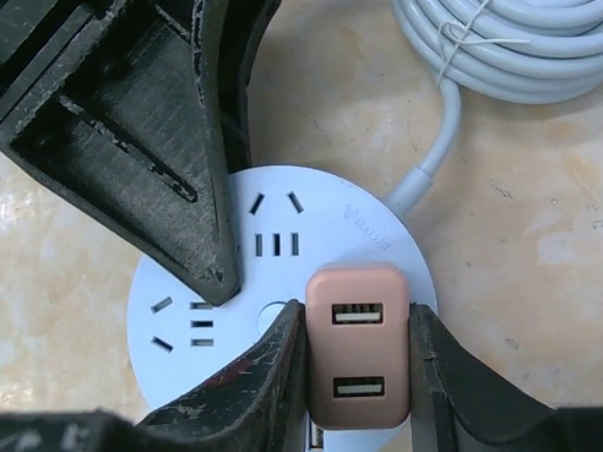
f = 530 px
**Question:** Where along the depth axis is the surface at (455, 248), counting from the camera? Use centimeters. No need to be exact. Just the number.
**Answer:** 21

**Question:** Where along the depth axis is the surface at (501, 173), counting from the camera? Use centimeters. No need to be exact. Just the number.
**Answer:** 21

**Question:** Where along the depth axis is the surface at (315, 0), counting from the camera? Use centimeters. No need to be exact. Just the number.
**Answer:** 25

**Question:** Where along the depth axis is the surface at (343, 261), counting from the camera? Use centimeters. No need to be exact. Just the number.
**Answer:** 17

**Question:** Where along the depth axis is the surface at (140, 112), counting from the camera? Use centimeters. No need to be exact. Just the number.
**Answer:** 17

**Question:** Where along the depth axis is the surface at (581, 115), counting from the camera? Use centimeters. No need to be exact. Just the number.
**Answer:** 21

